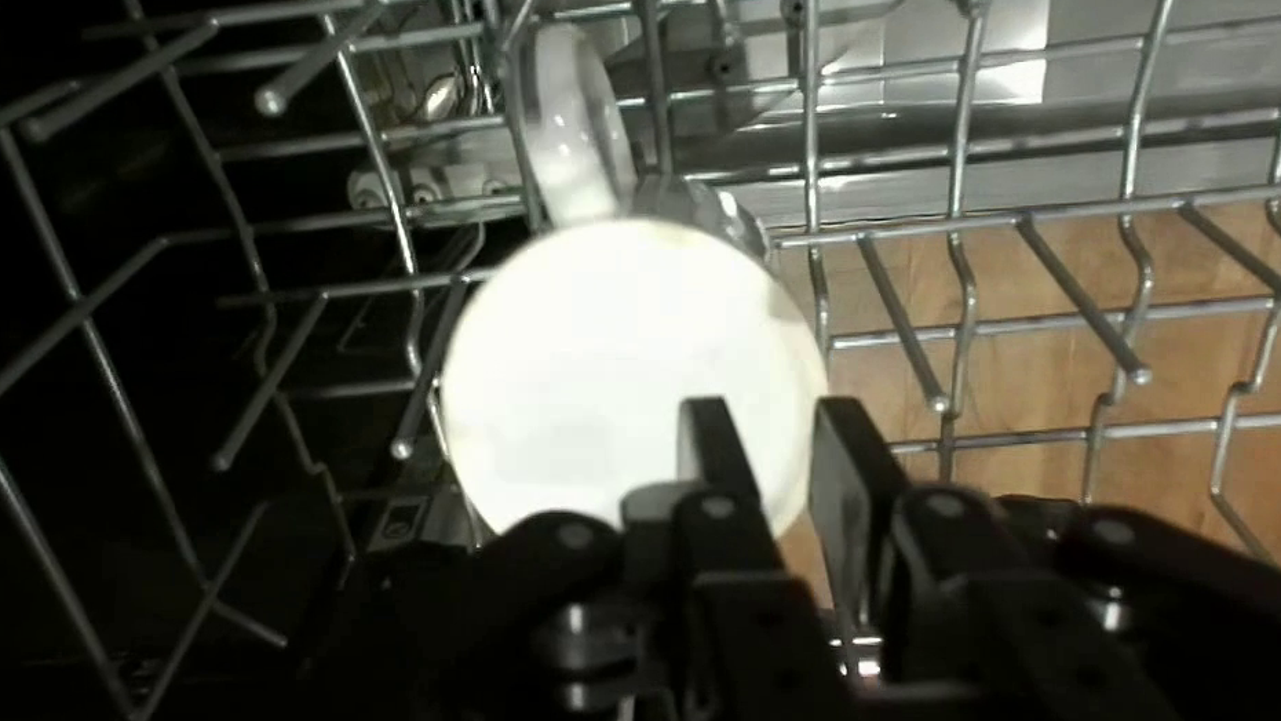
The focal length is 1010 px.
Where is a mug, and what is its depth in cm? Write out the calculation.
Pixel: (632, 317)
Opposite edges: (496, 271), (811, 331)
Span in the image = √((811 - 496)² + (331 - 271)²) = 321 px
Real span ≈ 6.0 cm
Depth = focal length × real span / span in the image = 1010 × 6.0 / 321 = 18.9 cm
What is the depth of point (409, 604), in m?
0.110
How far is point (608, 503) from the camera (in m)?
0.199
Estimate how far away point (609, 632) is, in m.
0.097
